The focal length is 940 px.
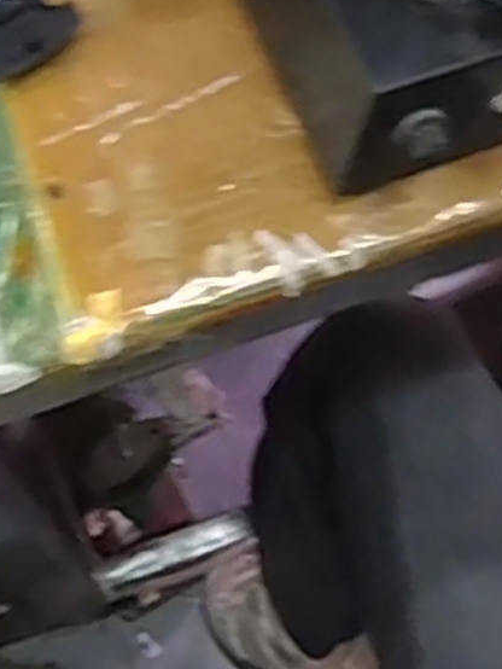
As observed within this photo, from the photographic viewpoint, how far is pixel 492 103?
309mm

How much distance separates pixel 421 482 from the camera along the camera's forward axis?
1.785ft

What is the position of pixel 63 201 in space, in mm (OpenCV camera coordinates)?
(-65, -46, 320)

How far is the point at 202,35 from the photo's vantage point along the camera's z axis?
34.4cm

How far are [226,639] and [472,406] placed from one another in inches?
20.44

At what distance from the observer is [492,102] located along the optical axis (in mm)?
309

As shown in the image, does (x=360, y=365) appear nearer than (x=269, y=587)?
Yes

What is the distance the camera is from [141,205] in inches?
12.61

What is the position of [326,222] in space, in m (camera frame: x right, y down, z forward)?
(0.026, -0.039, 0.326)

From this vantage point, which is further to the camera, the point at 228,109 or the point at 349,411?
the point at 349,411

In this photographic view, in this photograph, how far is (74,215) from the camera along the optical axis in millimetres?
319

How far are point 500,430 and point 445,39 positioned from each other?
0.324 m

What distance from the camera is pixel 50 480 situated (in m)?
0.813

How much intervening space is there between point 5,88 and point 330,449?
1.129 feet

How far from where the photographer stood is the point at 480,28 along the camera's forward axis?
0.293 meters

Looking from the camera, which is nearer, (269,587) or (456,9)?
(456,9)

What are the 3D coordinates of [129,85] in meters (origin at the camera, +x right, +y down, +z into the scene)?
(-0.044, -0.091, 0.335)

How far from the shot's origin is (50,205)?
12.58 inches

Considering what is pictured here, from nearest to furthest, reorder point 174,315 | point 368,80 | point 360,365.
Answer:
point 368,80
point 174,315
point 360,365

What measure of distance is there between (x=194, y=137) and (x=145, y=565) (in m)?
0.600

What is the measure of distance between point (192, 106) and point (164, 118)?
12 millimetres

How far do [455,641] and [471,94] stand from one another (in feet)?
1.013

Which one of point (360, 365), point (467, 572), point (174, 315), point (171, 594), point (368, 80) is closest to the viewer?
point (368, 80)
